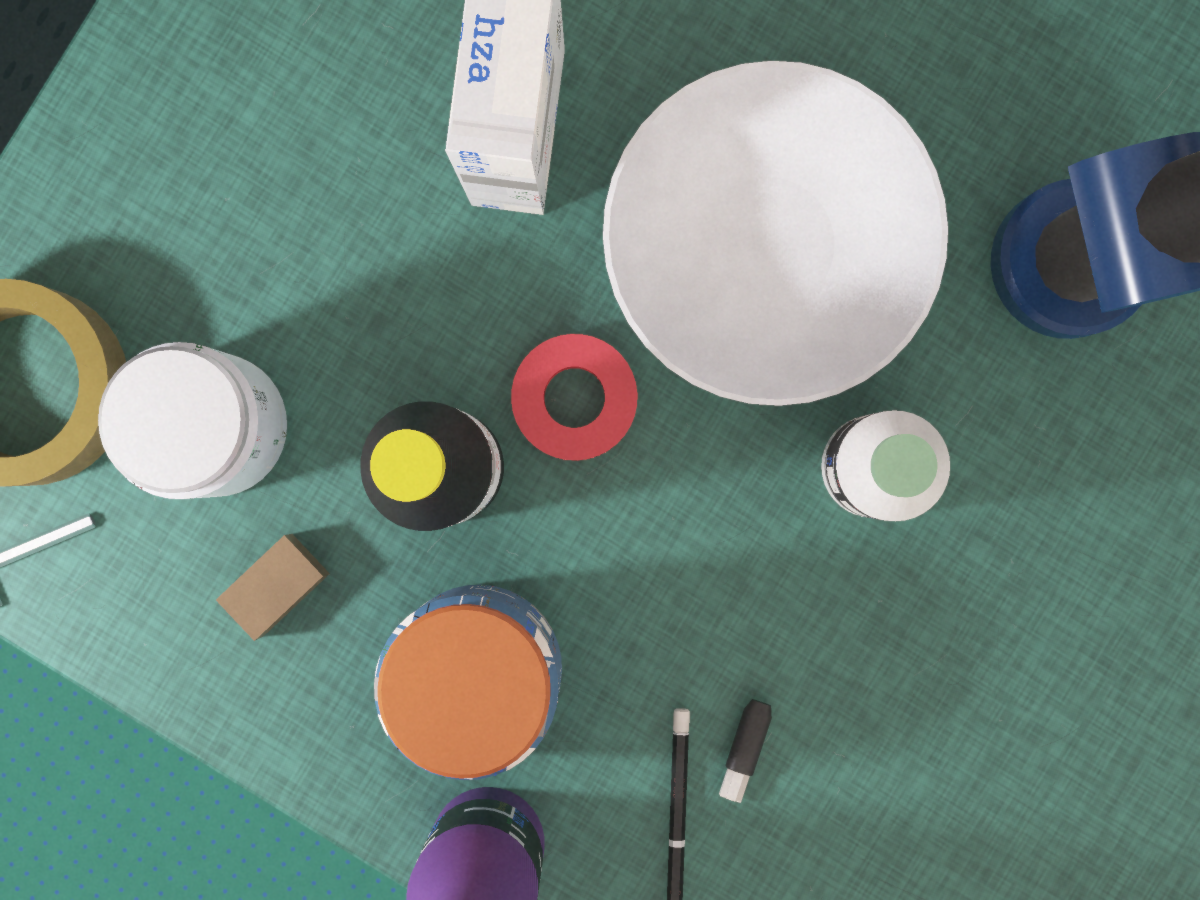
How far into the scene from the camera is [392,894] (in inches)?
77.85

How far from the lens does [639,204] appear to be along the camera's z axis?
1.058 metres

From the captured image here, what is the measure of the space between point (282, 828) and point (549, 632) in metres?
1.015

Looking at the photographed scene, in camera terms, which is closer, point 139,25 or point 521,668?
point 521,668

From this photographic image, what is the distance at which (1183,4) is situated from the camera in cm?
108.7

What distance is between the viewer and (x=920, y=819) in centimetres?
108.2

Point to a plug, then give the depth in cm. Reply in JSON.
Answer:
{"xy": [746, 749], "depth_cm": 106.8}

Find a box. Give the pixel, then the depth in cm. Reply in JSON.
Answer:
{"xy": [506, 101], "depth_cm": 90.0}

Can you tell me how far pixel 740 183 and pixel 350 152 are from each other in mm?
207

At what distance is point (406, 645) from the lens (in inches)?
37.82

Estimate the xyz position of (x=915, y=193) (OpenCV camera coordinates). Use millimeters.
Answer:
(161, -131, 1048)

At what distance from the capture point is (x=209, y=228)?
1085mm

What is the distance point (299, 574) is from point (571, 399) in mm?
169

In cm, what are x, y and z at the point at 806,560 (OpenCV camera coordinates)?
(10.9, 5.8, 108.3)

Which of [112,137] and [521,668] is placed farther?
[112,137]

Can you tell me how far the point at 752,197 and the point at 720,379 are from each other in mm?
105

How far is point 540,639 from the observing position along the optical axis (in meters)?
0.979

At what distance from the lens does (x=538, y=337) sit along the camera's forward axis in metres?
1.085
